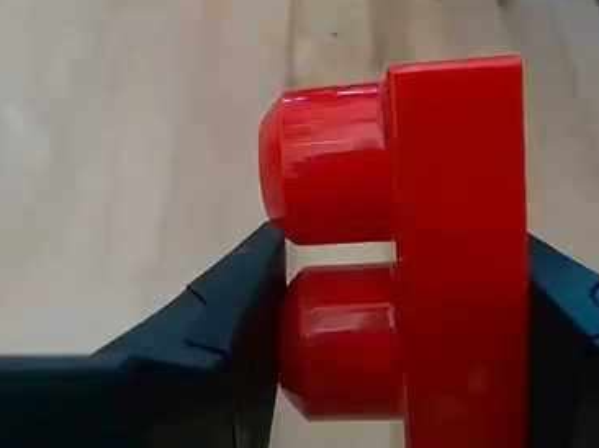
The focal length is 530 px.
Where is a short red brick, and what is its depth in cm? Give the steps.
Location: (418, 255)
Edge pixels: (389, 67), (400, 417)
Span in the image = sqrt((400 - 389)**2 + (417 - 67)**2) = 350 px
Physical span ~ 5.2 cm
Distance from the camera = focal length * physical span / span in the image = 530 * 5.2 / 350 = 7.9 cm
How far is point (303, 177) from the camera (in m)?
0.08
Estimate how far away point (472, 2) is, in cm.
34.2
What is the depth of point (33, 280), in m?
0.18
